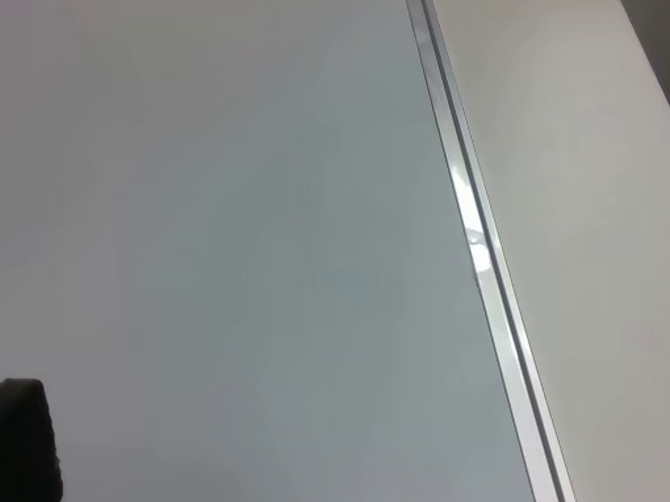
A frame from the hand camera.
1. how far away is the point at (x=258, y=62) from the camera in this shot
In inches, please. Roughly is fine.
21 inches
2. how far away is the point at (x=511, y=421) from the camera in this shot
In inches, please. Roughly is fine.
15 inches
3. how far away is the point at (x=623, y=439) from the camera in this shot
In inches, please. Roughly is fine.
15 inches
